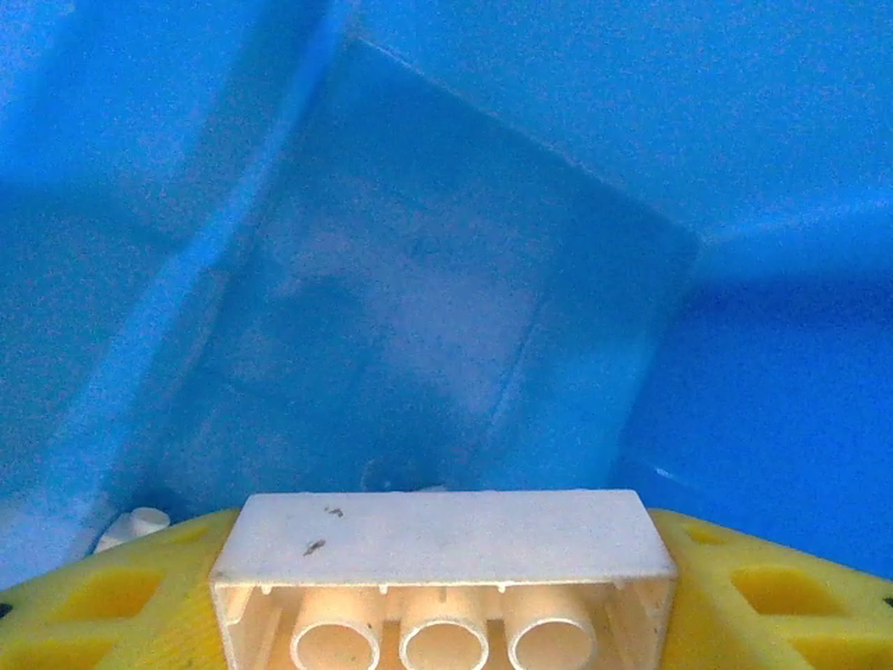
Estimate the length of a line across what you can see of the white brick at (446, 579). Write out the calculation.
Physical size ≈ 6.3 cm
Edge pixels: (211, 579), (674, 579)
Size in the image = 674 − 211 = 463 px
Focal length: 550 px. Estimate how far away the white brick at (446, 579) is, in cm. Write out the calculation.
Depth = focal length × physical size / size in the image = 550 × 6.3 / 463 = 7.5 cm
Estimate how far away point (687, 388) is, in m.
0.151
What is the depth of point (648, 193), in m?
0.162
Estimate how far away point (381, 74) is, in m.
0.149
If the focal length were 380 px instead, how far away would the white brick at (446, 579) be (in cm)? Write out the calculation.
Depth = focal length × physical size / size in the image = 380 × 6.3 / 463 = 5.2 cm
